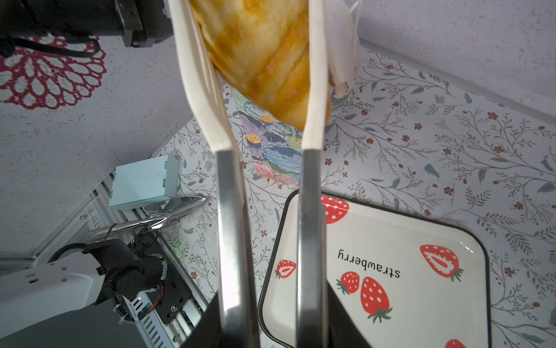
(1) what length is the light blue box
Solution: 16 cm
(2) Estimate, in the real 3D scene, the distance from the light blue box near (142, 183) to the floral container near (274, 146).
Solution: 37 cm
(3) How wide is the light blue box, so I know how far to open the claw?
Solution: 12 cm
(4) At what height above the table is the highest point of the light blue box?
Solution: 4 cm
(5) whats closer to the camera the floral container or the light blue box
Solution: the floral container
